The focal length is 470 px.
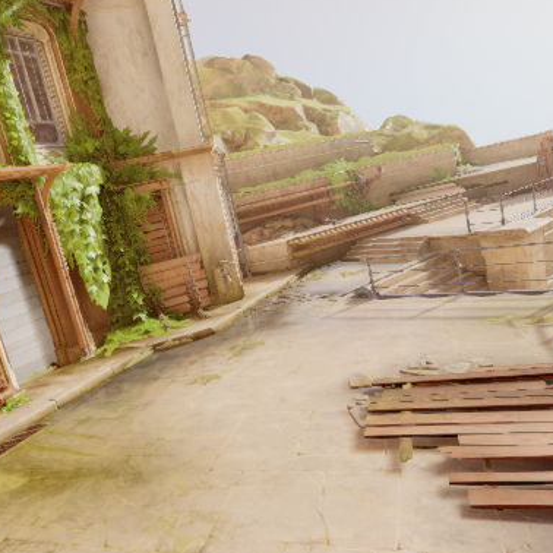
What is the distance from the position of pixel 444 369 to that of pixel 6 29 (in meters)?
11.4

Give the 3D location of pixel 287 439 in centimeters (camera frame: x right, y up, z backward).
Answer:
(12, -209, -594)

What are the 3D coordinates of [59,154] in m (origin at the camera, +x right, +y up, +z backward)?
(-5.48, 3.06, -11.48)

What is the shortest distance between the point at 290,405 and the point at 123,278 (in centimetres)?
724

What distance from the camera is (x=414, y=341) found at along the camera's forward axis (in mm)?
8385

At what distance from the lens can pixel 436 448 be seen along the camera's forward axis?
5.18 meters

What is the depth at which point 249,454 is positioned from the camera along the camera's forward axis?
18.9 ft

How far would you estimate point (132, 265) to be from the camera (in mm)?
12499

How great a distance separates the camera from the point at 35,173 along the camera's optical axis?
1007 centimetres

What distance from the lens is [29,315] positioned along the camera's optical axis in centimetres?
1019

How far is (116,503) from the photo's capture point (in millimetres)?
5213

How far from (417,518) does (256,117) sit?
1056 inches

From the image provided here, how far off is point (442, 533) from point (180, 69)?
12.6 m

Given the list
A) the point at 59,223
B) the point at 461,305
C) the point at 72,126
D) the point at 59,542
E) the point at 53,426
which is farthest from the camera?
the point at 72,126

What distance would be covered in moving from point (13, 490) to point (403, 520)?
16.3 feet

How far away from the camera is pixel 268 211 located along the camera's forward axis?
1943 cm

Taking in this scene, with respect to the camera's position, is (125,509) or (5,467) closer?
(125,509)

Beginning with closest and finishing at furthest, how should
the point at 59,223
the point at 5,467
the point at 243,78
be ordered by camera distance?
the point at 5,467, the point at 59,223, the point at 243,78

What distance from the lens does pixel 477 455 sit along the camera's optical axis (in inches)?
188

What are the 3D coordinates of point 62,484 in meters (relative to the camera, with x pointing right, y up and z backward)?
(-2.82, -2.73, -5.83)

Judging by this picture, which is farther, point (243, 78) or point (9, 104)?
point (243, 78)

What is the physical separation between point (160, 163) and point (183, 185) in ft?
2.85

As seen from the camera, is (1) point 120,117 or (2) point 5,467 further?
(1) point 120,117
